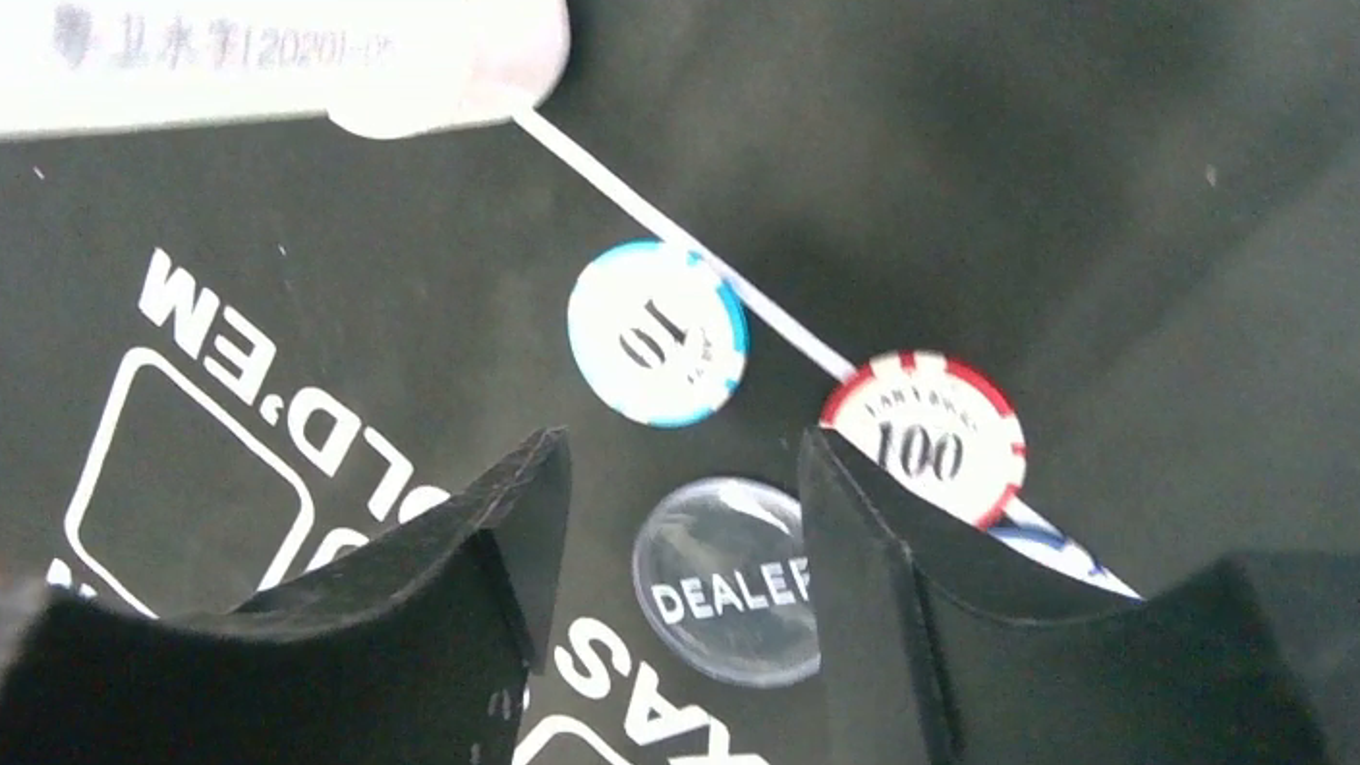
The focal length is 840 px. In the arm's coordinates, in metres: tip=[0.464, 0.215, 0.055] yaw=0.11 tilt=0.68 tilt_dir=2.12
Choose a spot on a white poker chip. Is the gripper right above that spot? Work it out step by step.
White poker chip: pixel (655, 311)
Spot straight below the gripper: (732, 386)
Gap right in the image ≈ -0.016 m
Gap up in the image ≈ 0.015 m
Image right, in the arm's axes = (cos(yaw), sin(yaw)) = (cos(0.11), sin(0.11)) = (0.994, 0.110)
Image up, in the arm's axes = (-sin(yaw), cos(yaw)) = (-0.110, 0.994)
Move = gap right × image right + gap up × image up = -0.016 × (0.994, 0.110) + 0.015 × (-0.110, 0.994) = (-0.018, 0.013) m
Target = tip + move = (0.464, 0.215) + (-0.018, 0.013) = (0.446, 0.228) m
Distance to move = √((-0.018)² + 0.013²) = 0.022 m
Lined up (within 0.02 m)? 0.022 ≥ 0.02, so no
